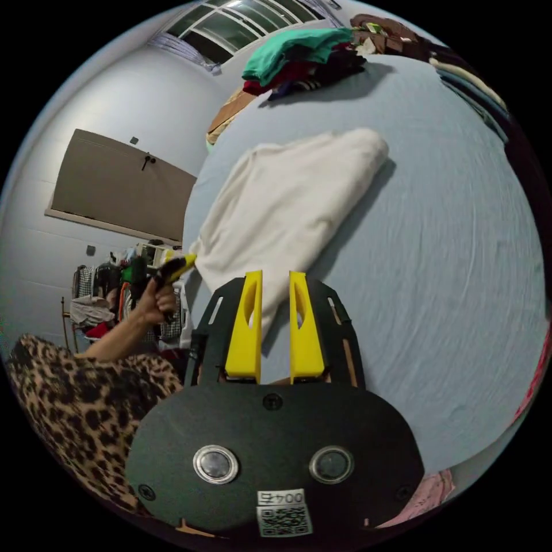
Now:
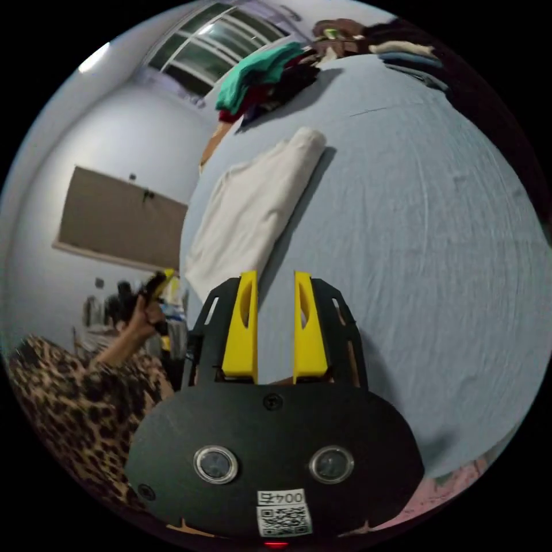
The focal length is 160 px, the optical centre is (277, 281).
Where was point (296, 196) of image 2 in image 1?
[350, 208]
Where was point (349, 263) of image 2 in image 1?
[396, 299]
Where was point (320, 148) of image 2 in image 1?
[382, 159]
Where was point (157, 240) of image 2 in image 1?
[156, 209]
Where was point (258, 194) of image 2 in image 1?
[300, 190]
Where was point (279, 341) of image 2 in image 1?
hidden
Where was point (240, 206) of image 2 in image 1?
[273, 198]
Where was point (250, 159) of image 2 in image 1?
[284, 142]
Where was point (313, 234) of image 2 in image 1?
[363, 257]
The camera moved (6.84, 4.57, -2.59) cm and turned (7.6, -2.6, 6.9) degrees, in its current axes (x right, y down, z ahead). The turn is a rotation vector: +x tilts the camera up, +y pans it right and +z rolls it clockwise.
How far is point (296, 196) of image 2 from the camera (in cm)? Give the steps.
Same point in image 1: (350, 208)
Lens distortion: too large to triangulate
Estimated depth ≈ 22.4 cm
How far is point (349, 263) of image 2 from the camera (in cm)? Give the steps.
Same point in image 1: (396, 299)
Lens distortion: too large to triangulate
Estimated depth ≈ 17.6 cm
